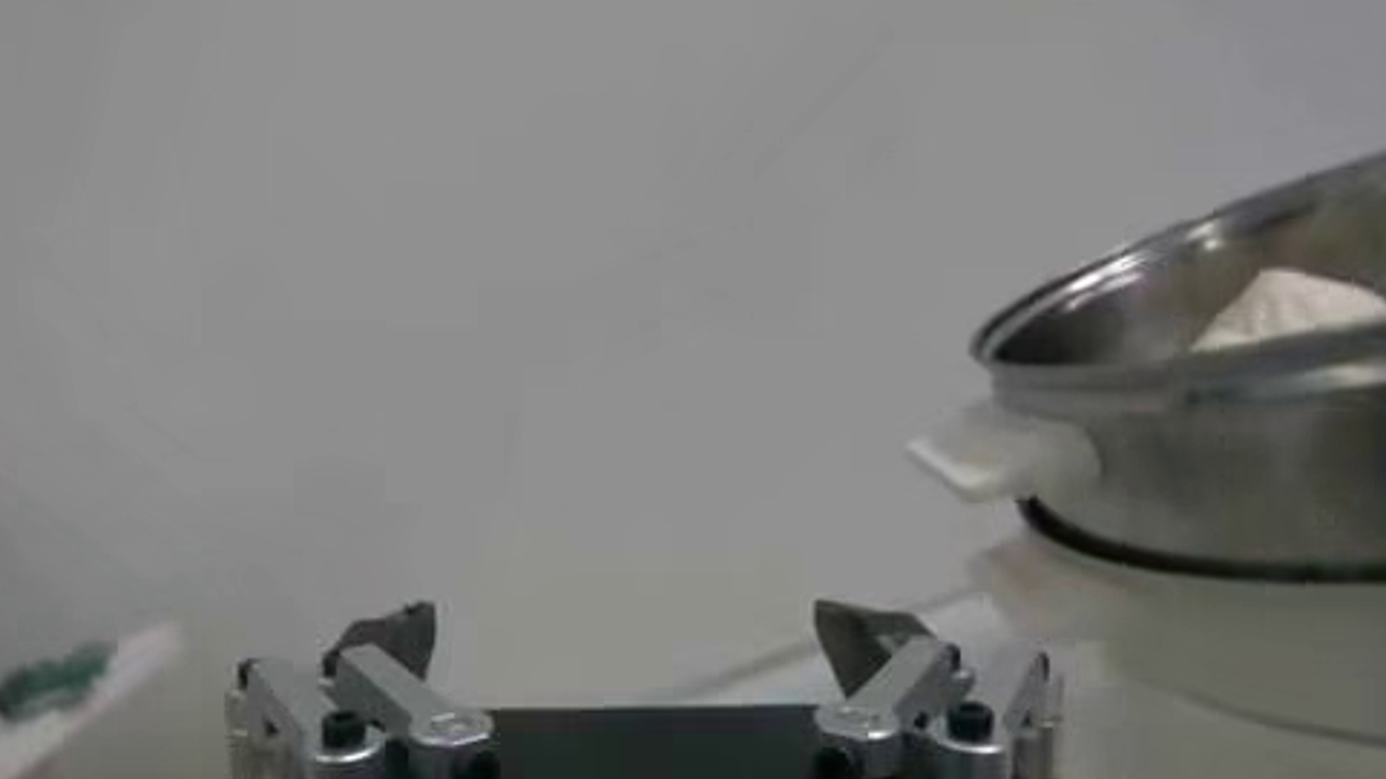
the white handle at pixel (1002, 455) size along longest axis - 66 millimeters
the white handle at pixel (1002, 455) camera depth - 334 millimeters
